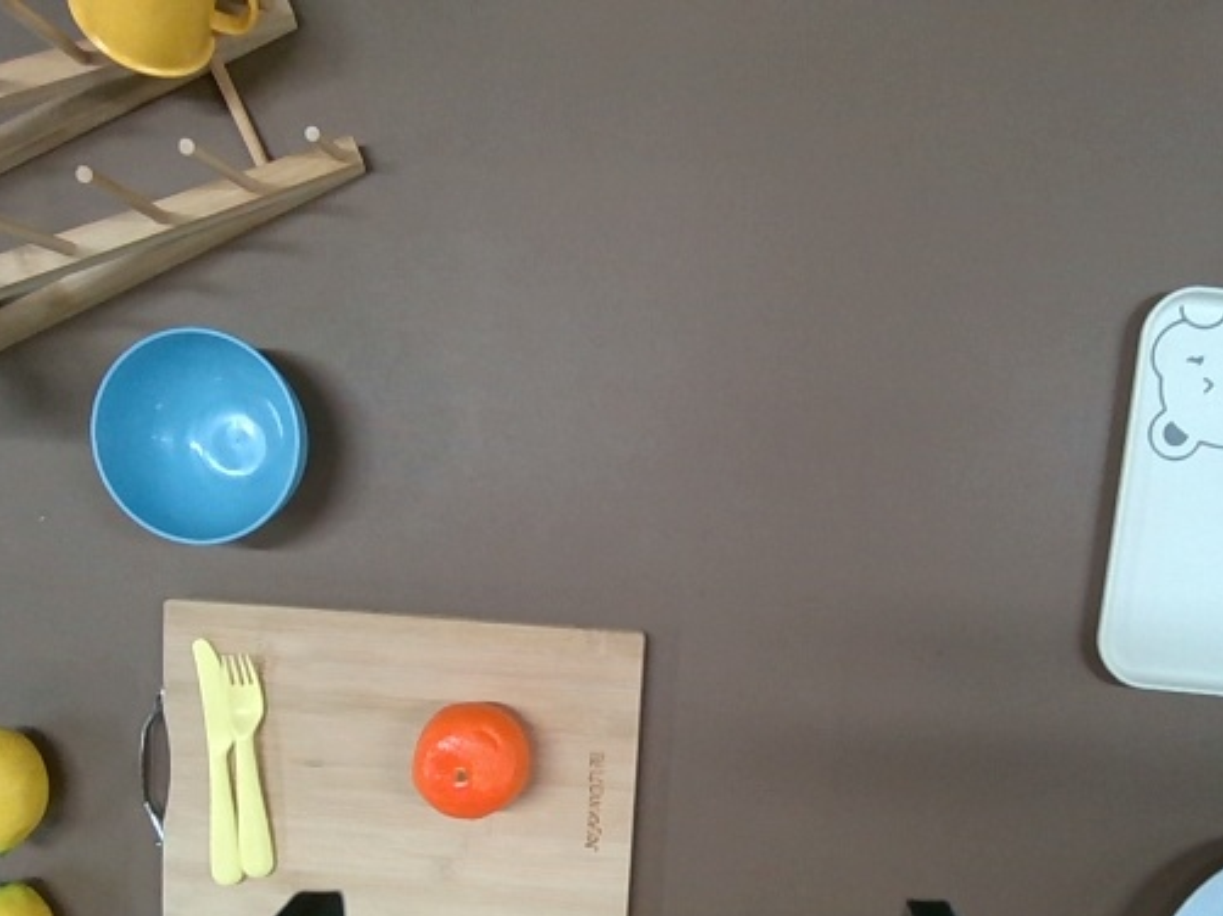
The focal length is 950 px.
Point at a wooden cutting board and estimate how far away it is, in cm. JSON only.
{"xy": [522, 883], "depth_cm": 65.8}
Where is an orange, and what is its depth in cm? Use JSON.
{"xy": [473, 749], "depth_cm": 59.2}
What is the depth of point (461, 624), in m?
0.64
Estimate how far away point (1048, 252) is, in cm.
61.5
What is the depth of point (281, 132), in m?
0.62
